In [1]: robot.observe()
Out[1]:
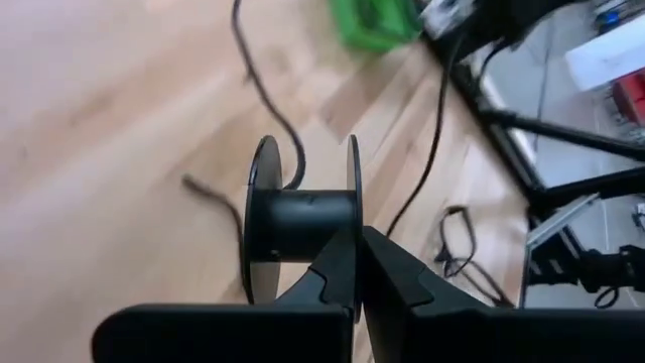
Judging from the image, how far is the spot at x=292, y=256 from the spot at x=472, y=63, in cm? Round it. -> 62
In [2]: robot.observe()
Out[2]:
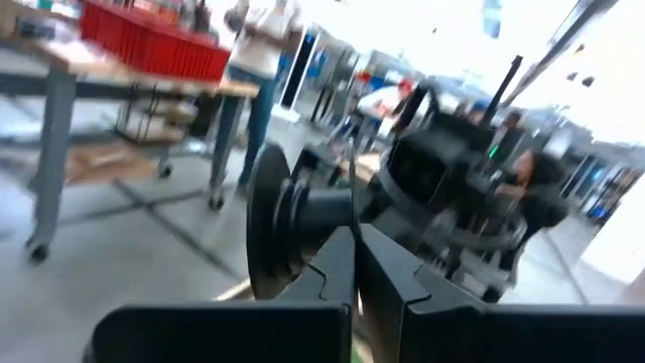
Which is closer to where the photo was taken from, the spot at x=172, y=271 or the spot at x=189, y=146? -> spot at x=172, y=271
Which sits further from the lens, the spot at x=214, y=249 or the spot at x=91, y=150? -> spot at x=214, y=249
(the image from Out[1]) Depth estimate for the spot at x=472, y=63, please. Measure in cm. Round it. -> 60
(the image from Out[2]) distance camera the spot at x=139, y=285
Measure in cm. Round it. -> 171
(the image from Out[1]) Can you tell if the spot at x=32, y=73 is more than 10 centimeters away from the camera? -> Yes.
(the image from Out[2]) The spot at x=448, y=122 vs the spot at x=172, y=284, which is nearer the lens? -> spot at x=448, y=122
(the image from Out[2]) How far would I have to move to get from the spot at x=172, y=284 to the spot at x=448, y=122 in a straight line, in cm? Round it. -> 190
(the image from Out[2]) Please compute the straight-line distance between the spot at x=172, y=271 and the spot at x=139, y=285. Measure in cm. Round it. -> 21
